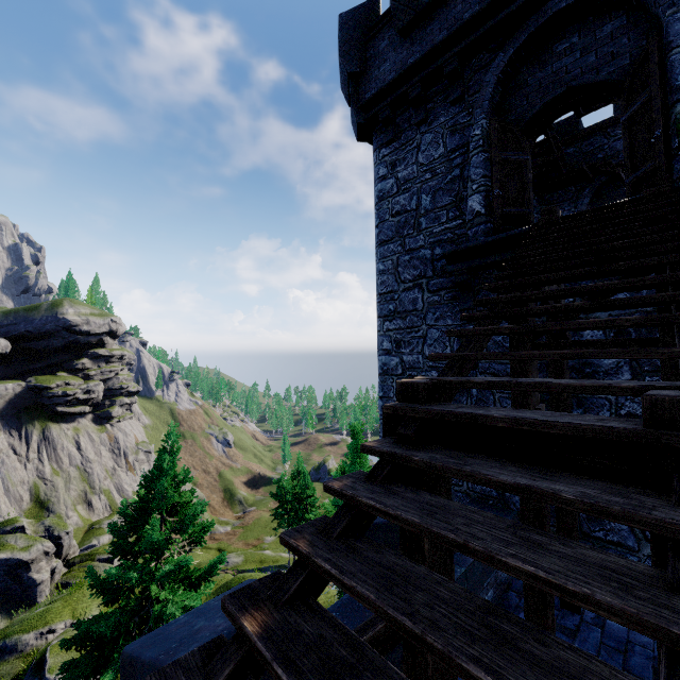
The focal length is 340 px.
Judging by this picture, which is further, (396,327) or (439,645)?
(396,327)

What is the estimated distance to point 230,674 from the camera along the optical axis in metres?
1.45

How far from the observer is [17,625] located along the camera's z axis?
17219mm

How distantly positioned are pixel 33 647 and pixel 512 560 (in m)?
26.1

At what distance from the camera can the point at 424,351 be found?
852 cm

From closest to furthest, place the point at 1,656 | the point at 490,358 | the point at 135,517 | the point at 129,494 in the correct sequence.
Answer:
1. the point at 490,358
2. the point at 135,517
3. the point at 1,656
4. the point at 129,494

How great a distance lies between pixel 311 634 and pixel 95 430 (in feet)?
281

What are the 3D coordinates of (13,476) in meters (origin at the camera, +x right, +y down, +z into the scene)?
(-51.47, 21.51, 53.56)

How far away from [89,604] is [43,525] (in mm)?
15177

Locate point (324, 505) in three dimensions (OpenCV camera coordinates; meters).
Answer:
(-0.82, 8.78, 18.06)

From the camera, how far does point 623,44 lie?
20.1 ft

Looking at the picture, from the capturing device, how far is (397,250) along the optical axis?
30.3ft

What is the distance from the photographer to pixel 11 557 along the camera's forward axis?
26078 mm

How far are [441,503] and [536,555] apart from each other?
1.76 feet

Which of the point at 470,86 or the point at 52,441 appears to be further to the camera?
the point at 52,441

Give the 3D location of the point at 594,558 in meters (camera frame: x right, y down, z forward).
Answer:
(0.97, 0.83, 1.30)

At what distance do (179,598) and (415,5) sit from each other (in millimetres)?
18125

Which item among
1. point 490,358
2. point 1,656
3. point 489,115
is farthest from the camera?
point 1,656

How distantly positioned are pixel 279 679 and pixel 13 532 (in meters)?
39.1

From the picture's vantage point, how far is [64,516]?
181 ft

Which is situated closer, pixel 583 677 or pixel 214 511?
pixel 583 677

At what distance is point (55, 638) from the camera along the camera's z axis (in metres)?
16.4

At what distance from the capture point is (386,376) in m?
9.43
